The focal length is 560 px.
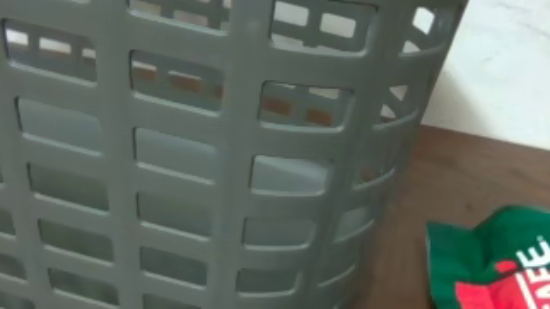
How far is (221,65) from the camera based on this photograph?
0.497 feet

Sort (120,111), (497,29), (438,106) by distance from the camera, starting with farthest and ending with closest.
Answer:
(438,106) → (497,29) → (120,111)

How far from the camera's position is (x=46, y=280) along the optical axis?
0.231 m

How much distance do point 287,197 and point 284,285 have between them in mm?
51

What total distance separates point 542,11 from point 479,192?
20.6 centimetres

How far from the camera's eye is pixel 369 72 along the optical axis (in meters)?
0.148

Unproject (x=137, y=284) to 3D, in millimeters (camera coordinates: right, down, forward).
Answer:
(-52, 50, 215)

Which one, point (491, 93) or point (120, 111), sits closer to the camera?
point (120, 111)

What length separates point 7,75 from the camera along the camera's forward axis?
6.84 inches

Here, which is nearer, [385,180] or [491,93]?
[385,180]

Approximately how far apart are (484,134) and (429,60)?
493 mm

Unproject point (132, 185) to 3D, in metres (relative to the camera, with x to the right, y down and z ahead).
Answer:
(-0.046, 0.010, 0.187)

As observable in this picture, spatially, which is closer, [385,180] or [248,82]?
[248,82]

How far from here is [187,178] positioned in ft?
0.582

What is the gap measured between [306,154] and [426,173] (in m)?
0.383

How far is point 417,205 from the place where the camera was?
0.469m

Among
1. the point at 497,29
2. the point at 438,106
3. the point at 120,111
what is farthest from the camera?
the point at 438,106

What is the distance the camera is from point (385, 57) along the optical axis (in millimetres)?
145

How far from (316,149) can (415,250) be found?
275mm

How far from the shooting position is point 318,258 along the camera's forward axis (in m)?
0.194

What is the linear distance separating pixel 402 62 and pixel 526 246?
0.796 ft

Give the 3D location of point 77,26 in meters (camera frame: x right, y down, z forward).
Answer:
(-0.052, -0.034, 0.156)

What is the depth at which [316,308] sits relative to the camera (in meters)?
0.217
